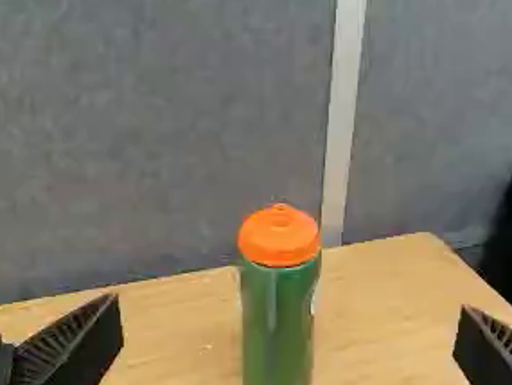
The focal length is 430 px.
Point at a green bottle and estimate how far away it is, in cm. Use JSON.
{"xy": [277, 236], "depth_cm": 34.3}
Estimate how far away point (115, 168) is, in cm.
54.0
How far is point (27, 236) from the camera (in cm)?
54.6
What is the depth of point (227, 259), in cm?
66.0
